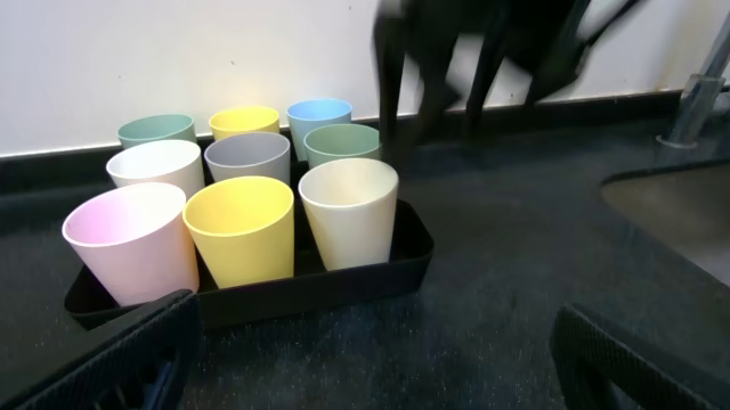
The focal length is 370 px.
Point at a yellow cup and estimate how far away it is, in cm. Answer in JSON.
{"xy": [240, 211], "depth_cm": 28.4}
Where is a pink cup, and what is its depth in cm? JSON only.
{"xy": [143, 252], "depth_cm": 22.7}
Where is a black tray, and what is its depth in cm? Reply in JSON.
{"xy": [317, 288], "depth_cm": 26.4}
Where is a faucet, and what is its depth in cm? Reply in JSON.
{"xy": [705, 83], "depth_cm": 47.2}
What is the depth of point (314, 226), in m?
0.263
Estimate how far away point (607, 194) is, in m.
0.424
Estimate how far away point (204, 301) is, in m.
0.247
